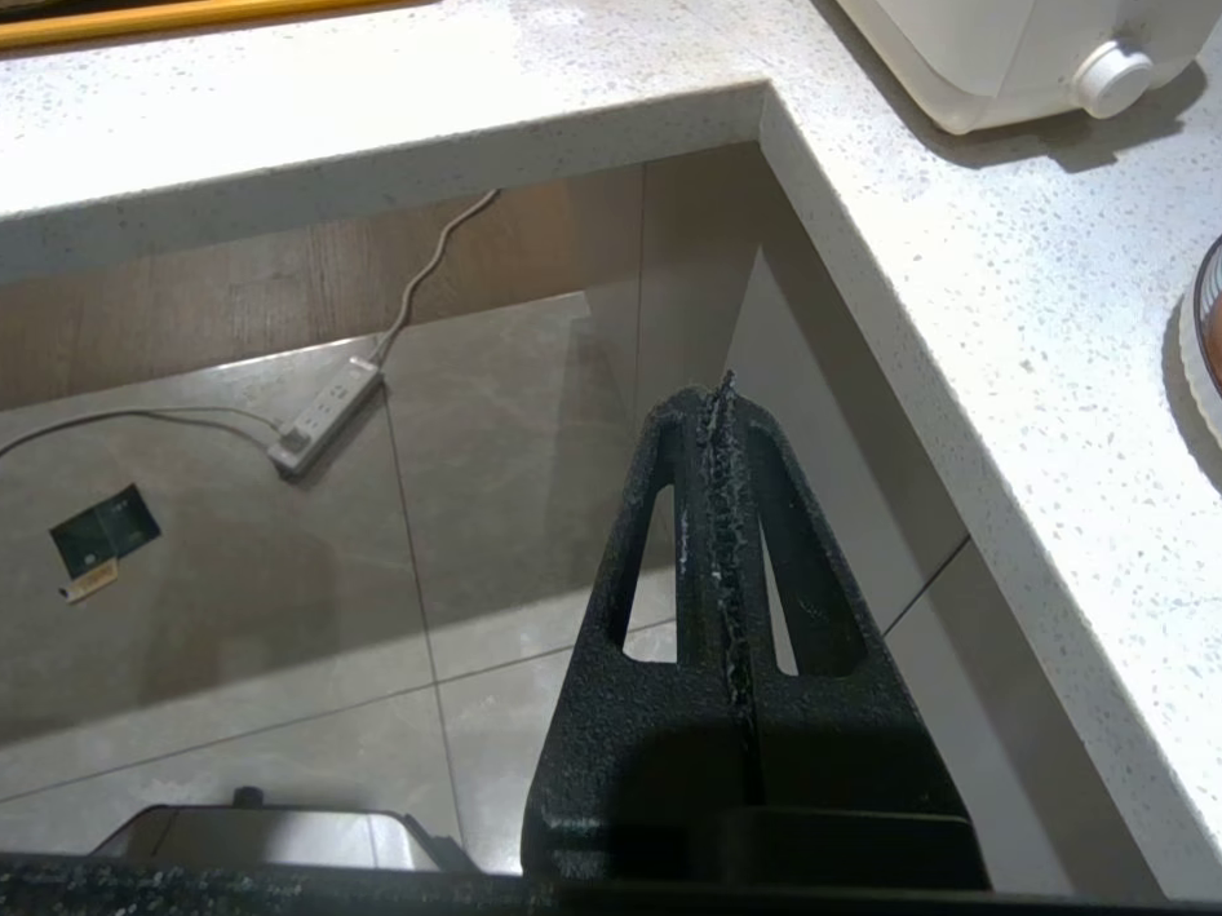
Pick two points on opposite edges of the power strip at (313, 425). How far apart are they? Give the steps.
Physical size ≈ 21.7 cm
Endpoints: (278, 468), (367, 361)
Apparent size = sqrt((367 - 278)^2 + (468 - 361)^2) = 139 px
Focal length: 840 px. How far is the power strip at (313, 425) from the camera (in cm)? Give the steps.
Distance from the camera = focal length * physical size / apparent size = 840 * 21.7 / 139 = 131.1 cm
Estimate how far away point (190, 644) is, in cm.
110.3
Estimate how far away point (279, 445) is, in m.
1.220
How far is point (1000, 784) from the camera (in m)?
0.403
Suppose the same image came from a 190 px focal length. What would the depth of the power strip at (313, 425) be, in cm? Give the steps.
Distance from the camera = focal length * physical size / apparent size = 190 * 21.7 / 139 = 29.7 cm
